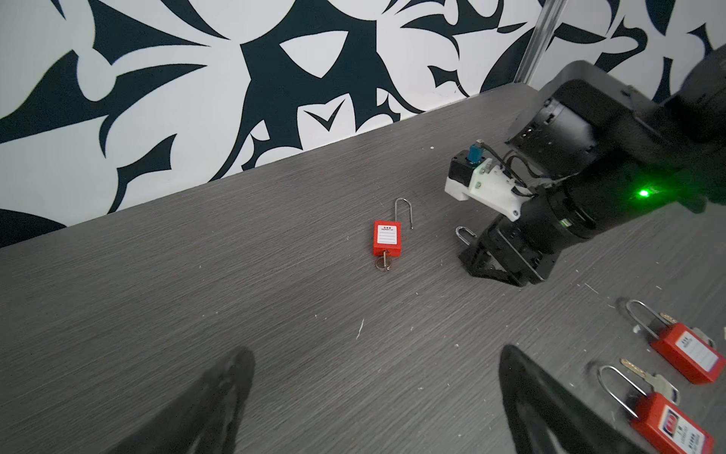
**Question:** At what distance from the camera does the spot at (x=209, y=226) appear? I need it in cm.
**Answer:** about 39 cm

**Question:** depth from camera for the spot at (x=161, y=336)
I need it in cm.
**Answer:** about 30 cm

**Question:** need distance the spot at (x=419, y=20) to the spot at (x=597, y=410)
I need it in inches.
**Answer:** about 24 in

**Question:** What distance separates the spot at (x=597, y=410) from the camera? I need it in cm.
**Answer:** about 26 cm

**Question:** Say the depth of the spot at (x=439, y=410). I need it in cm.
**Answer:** about 26 cm

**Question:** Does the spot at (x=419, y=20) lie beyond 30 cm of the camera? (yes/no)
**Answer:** yes

